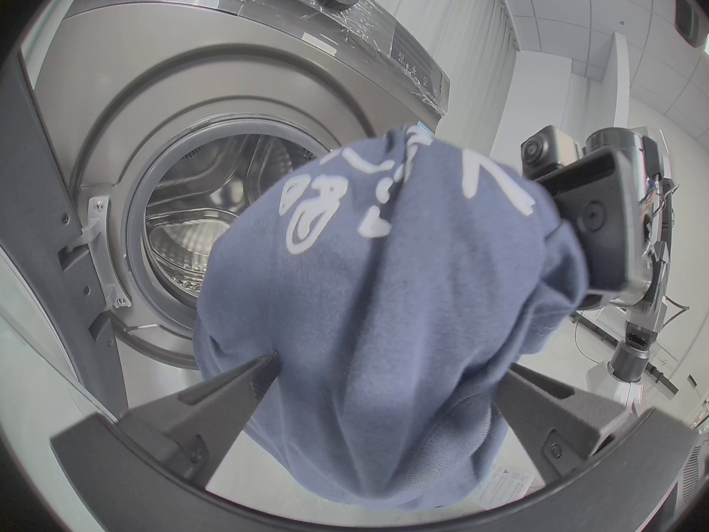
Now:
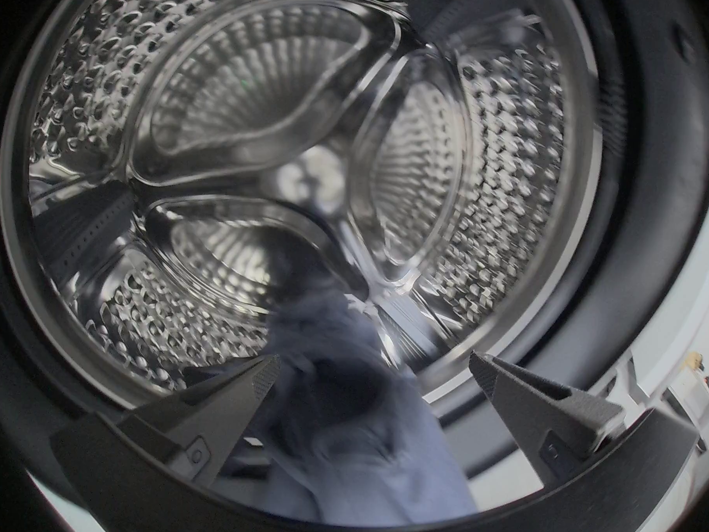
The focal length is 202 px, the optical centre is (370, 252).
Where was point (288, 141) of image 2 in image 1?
[214, 178]
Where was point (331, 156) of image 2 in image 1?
[236, 181]
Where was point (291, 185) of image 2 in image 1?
[218, 198]
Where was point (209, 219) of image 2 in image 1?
[177, 222]
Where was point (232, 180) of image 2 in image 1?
[188, 200]
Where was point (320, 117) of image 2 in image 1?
[228, 164]
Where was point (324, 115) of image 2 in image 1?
[230, 162]
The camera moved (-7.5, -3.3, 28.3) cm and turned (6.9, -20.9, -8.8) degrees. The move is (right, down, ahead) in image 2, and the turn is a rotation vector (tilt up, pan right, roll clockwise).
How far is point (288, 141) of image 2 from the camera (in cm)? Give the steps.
Same point in image 1: (214, 178)
Lens distortion: too large to triangulate
Depth by eye ≈ 19.2 cm
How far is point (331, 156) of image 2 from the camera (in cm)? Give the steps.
Same point in image 1: (236, 181)
Lens distortion: too large to triangulate
Depth by eye ≈ 21.6 cm
